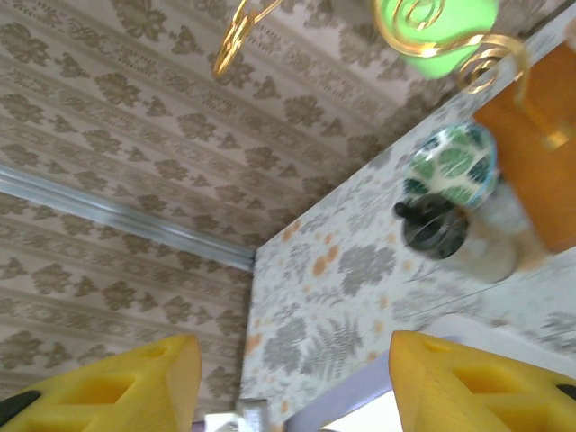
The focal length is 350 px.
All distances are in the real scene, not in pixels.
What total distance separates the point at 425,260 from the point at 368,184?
0.675ft

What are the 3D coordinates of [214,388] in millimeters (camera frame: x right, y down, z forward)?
(-176, 399, 807)

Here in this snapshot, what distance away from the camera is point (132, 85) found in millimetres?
562

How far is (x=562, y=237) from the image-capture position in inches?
12.53

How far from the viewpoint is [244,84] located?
551 millimetres

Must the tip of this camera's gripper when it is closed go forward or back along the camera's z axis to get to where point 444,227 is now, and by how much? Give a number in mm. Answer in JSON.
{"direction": "forward", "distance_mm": 227}

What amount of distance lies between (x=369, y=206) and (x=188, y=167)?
0.373 m

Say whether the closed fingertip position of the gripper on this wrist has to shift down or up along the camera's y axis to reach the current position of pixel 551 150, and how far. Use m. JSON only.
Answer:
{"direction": "up", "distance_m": 0.102}

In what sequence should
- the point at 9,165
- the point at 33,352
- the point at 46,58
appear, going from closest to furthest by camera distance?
the point at 46,58 → the point at 33,352 → the point at 9,165

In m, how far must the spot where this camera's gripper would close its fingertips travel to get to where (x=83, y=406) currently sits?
0.050

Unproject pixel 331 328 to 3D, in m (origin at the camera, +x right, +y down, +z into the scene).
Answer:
(0.067, 0.185, 0.574)

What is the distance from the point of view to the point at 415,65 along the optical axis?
322 millimetres

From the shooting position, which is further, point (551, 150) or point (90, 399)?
point (551, 150)

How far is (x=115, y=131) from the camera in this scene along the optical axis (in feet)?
2.121

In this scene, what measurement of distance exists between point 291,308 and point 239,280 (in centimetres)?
30.5

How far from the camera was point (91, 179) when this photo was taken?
0.764 metres

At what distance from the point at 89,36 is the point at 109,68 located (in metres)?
0.051

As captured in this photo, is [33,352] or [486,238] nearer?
[486,238]

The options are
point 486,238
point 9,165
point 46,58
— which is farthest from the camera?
point 9,165

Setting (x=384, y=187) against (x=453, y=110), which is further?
(x=384, y=187)

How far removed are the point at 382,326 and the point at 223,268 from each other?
569 mm

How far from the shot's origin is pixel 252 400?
0.324 m

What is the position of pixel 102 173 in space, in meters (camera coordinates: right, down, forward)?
(-0.403, -0.091, 0.745)

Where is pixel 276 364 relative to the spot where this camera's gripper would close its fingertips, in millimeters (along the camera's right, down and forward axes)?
(-28, 251, 583)

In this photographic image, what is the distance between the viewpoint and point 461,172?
0.449 m

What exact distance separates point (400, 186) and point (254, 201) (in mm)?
357

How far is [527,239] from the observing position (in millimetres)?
360
